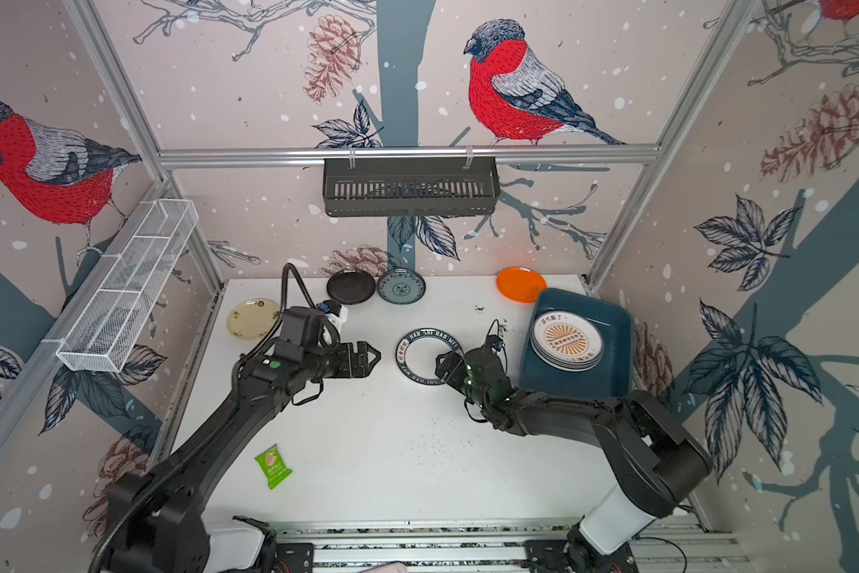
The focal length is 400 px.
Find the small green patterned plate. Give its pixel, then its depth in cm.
(397, 285), 121.1 cm
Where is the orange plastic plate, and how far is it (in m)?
(524, 285), 1.205 m
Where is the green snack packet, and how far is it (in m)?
(270, 460), 0.861 m
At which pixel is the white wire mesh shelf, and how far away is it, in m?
(99, 340), 0.706 m
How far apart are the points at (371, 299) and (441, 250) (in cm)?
26.2
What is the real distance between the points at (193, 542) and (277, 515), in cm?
44.0
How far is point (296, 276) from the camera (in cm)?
71.2
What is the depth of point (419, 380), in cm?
98.7
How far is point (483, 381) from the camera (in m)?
0.74
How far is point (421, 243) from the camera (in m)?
1.18
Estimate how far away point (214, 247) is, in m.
1.17
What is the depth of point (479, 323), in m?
1.12
